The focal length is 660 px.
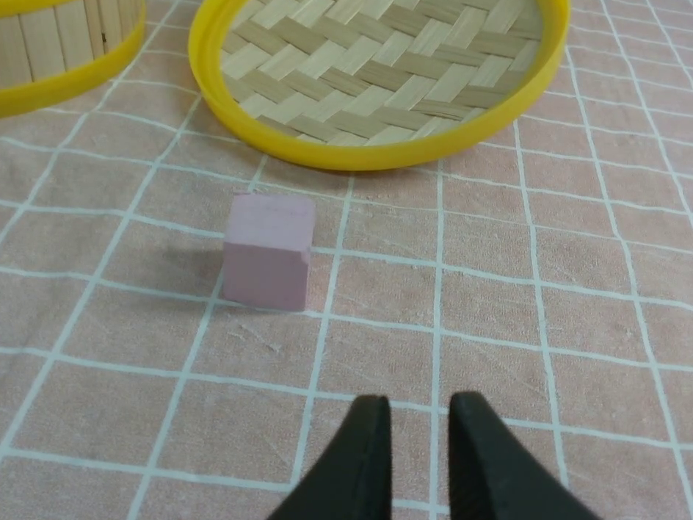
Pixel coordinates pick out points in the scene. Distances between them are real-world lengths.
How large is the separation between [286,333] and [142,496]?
0.083 metres

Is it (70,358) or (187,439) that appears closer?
(187,439)

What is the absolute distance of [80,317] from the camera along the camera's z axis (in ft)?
0.894

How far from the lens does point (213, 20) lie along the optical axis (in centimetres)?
43.7

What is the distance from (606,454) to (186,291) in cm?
18.2

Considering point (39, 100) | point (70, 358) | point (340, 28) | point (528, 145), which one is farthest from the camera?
point (340, 28)

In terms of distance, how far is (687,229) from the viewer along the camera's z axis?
0.357 m

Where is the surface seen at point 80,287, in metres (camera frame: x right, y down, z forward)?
(-0.109, 0.011, 0.283)

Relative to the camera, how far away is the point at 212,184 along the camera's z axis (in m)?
0.341

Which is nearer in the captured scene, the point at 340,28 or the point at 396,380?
the point at 396,380

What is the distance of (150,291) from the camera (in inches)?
11.25

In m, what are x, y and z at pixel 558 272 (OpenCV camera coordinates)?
(0.104, 0.006, 0.320)

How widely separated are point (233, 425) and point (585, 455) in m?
0.132

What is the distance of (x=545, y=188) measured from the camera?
0.372 m

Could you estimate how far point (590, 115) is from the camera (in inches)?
17.35

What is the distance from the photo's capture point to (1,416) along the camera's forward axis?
238 mm

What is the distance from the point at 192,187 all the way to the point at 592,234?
0.680 feet

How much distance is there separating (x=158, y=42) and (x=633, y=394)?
35.7 centimetres

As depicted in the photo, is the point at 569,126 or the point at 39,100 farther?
the point at 569,126

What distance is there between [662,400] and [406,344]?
0.109 meters

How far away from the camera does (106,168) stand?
341 millimetres

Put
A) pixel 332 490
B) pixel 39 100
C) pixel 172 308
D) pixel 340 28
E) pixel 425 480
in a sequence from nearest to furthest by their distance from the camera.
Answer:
pixel 332 490
pixel 425 480
pixel 172 308
pixel 39 100
pixel 340 28

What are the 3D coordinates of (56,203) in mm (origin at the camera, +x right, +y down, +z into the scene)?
(-134, -26, 320)
